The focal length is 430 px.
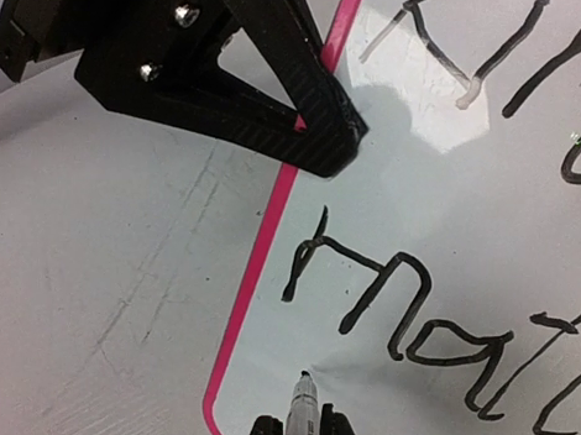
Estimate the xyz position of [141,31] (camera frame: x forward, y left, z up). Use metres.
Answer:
(0.109, 0.043, 0.053)

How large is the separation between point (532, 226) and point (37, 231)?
1.124 ft

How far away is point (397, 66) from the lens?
0.12 meters

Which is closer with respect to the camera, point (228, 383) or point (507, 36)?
point (507, 36)

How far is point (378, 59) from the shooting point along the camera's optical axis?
118 mm

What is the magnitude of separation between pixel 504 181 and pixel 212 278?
216mm

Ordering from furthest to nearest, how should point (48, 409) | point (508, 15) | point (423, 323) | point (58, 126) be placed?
point (58, 126), point (48, 409), point (423, 323), point (508, 15)

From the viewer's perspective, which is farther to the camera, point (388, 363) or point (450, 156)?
point (388, 363)

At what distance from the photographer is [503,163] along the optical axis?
0.352 ft

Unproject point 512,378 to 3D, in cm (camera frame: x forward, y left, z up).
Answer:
(11.9, -7.2, -5.2)

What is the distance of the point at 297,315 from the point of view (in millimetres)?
154

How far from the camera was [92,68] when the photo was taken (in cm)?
11.9

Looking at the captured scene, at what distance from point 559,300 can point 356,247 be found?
6.6 centimetres

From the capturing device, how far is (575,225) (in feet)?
0.33

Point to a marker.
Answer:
[304,410]

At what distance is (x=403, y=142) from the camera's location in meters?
0.12

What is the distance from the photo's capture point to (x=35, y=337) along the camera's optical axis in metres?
0.26

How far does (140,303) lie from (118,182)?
0.381ft
